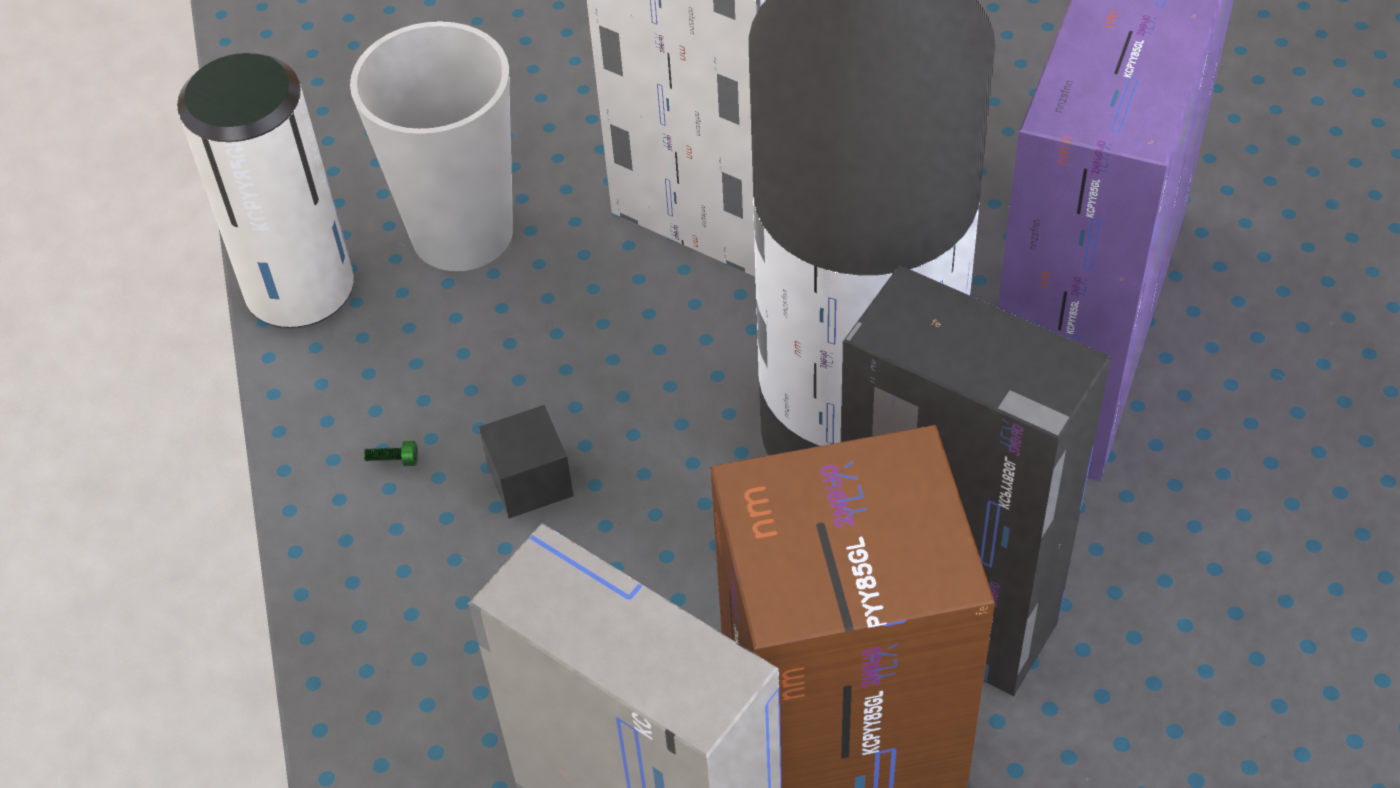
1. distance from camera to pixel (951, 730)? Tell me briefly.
Roughly 680 millimetres from the viewpoint.
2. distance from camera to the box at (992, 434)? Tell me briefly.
Roughly 680 millimetres from the viewpoint.
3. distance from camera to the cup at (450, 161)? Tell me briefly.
Roughly 884 millimetres from the viewpoint.
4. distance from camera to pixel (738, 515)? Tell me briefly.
Roughly 639 millimetres from the viewpoint.
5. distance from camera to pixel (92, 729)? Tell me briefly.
Roughly 1632 millimetres from the viewpoint.
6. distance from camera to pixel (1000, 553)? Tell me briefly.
Roughly 732 millimetres from the viewpoint.
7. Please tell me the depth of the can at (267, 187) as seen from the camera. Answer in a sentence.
The can at (267, 187) sits about 858 millimetres away.
